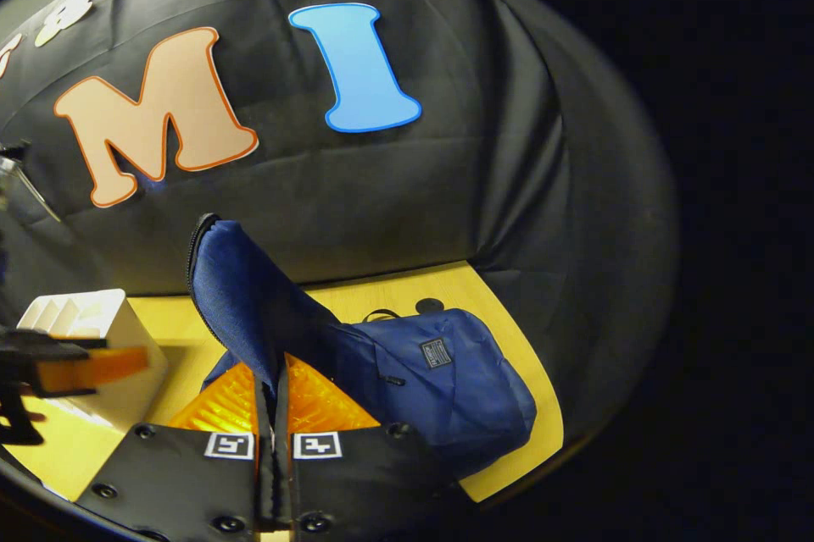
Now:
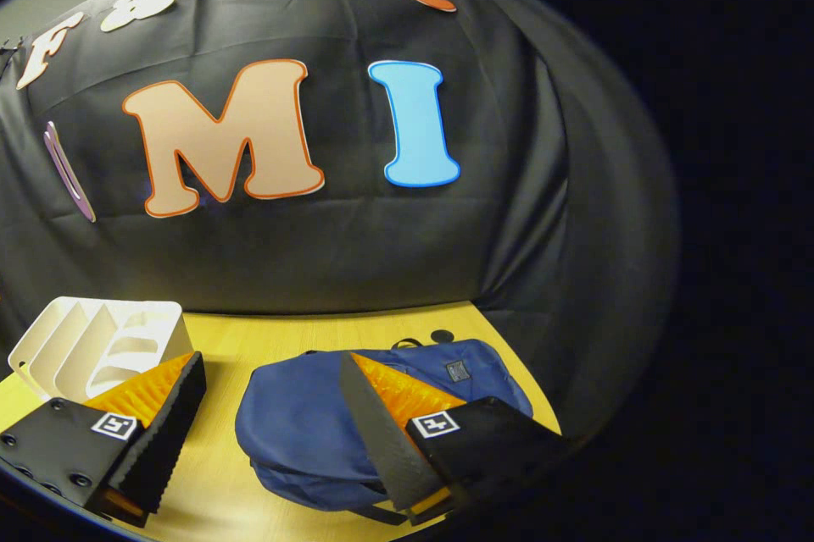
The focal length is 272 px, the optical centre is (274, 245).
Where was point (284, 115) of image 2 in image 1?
[201, 83]
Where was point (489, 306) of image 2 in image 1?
[490, 267]
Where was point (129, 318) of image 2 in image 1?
[85, 310]
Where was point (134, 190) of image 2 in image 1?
[84, 185]
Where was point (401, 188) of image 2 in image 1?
[350, 135]
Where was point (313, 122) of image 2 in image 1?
[234, 83]
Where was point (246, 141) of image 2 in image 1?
[168, 117]
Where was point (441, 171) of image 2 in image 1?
[396, 111]
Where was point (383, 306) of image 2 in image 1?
[360, 272]
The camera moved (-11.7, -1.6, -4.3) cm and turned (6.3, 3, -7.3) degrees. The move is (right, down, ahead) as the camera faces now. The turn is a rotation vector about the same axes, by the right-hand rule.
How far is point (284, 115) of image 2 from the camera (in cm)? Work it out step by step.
Match in image 1: (201, 83)
Lens distortion: too large to triangulate
Depth by eye ~ 41.8 cm
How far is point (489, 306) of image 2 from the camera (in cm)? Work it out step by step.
Match in image 1: (490, 267)
Lens distortion: too large to triangulate
Depth by eye ~ 55.4 cm
